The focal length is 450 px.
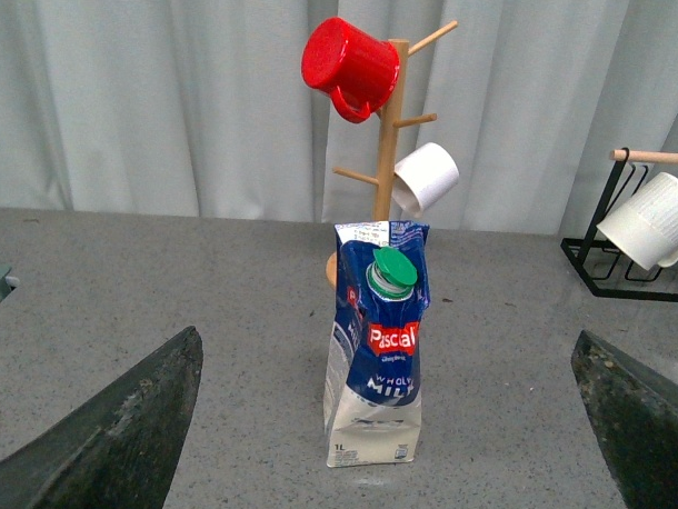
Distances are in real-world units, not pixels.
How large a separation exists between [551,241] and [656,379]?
0.695m

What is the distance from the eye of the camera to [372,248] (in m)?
0.292

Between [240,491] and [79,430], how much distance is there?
12.73 inches

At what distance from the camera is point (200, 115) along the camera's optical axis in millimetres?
643

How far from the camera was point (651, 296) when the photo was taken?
59.1 centimetres

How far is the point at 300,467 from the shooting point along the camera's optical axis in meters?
0.364

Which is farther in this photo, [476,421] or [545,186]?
[545,186]

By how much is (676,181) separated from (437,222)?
318 millimetres

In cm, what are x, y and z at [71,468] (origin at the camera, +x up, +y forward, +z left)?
(-2.9, 6.0, 3.7)

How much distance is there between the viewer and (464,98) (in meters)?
0.608

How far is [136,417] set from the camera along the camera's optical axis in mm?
72

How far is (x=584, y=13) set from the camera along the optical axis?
1.815 ft

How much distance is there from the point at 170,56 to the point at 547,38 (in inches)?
19.43

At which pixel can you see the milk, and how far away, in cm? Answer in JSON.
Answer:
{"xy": [376, 345], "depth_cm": 27.3}

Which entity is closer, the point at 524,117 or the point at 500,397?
the point at 500,397

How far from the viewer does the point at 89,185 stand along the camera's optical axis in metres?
0.694

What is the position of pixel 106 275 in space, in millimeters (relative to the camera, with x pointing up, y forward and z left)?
(-27, 576, 302)

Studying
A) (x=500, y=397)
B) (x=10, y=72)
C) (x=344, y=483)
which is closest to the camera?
(x=344, y=483)
